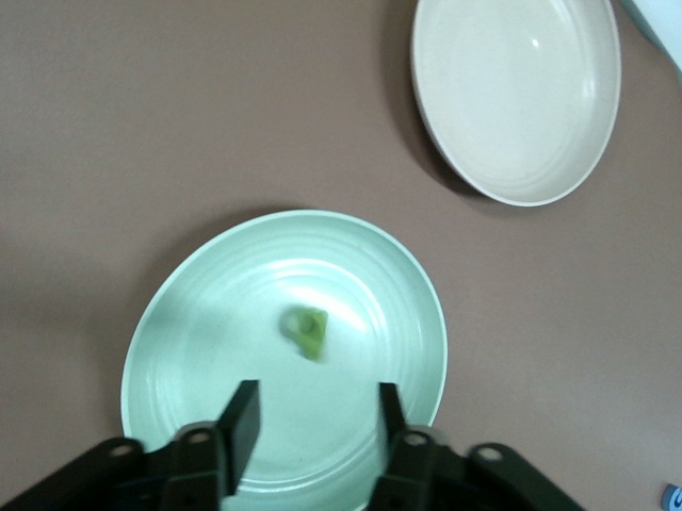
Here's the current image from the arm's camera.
Relative to the hand, does the pale green plate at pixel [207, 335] fall on the left or right?
Answer:
left
How far to go forward till I'm level with the pale green plate?
Answer:
7.1 centimeters
In the tool frame, what's the up-or-down component of the offset to the pale green plate from the tool axis?
Answer:
up by 1.3 centimeters
